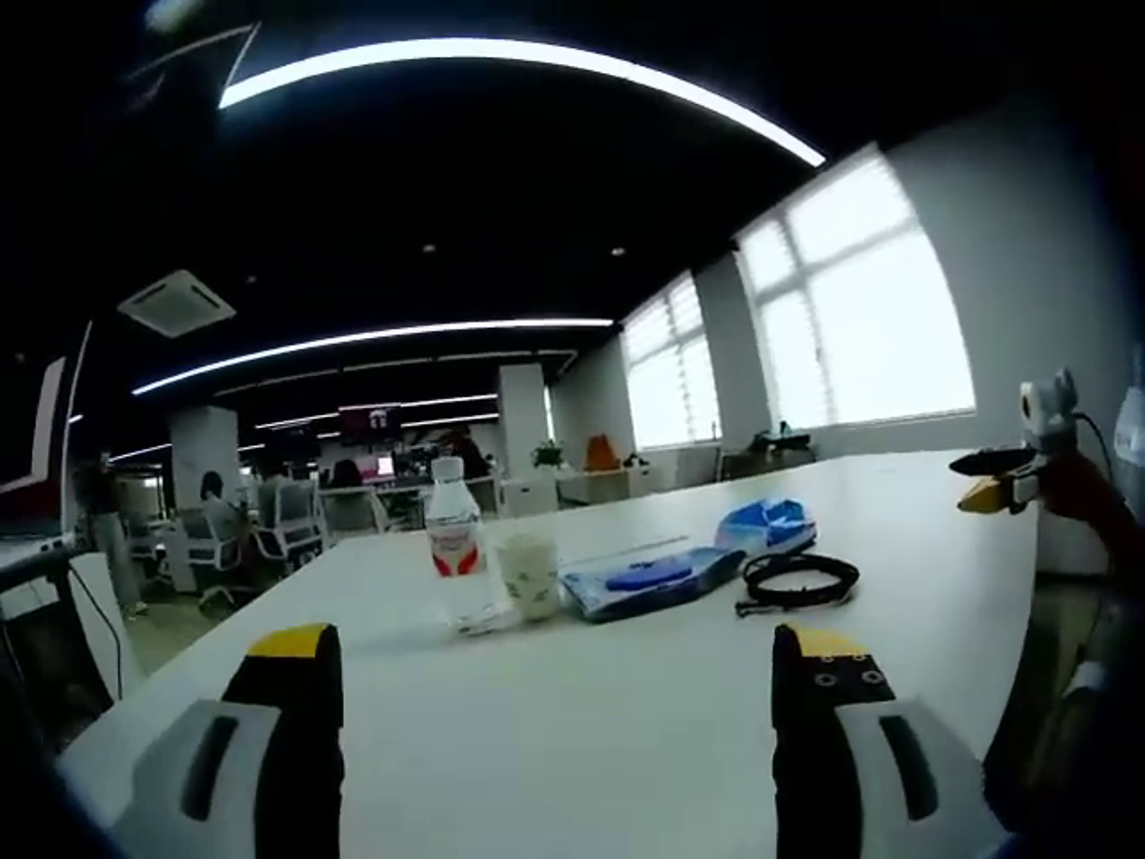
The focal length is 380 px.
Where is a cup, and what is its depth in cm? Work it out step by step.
Pixel: (526, 555)
Edges: (503, 579), (557, 574)
Size in the image = sqrt((557 - 503)**2 + (579 - 574)**2) = 54 px
Physical size ~ 5.4 cm
Depth = focal length * physical size / size in the image = 380 * 5.4 / 54 = 38.0 cm
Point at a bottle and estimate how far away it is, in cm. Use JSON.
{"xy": [451, 510], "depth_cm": 34.9}
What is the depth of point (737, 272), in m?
2.854
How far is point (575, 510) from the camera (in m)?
1.153
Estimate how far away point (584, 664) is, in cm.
27.2
